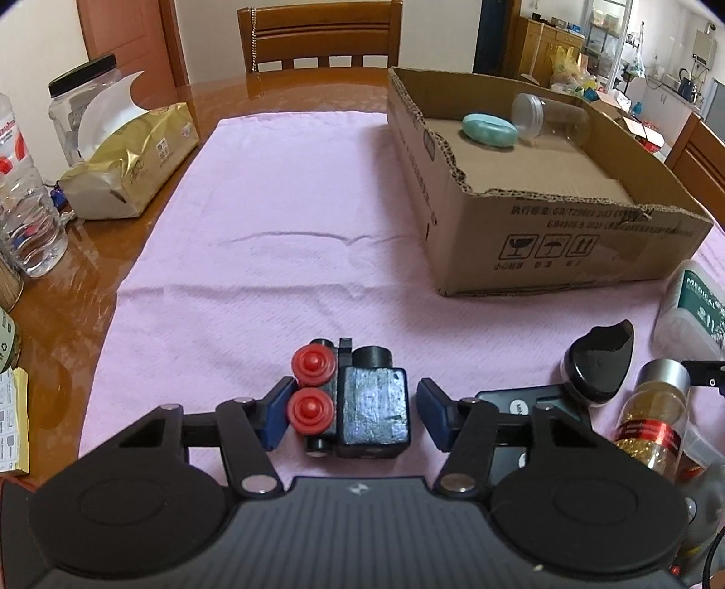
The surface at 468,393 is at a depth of 16.1 centimetres.
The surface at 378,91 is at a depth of 41.1 centimetres.
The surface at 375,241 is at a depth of 22.2 centimetres.
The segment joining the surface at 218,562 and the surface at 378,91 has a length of 50.9 centimetres.
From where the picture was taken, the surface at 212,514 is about 4.8 centimetres away.
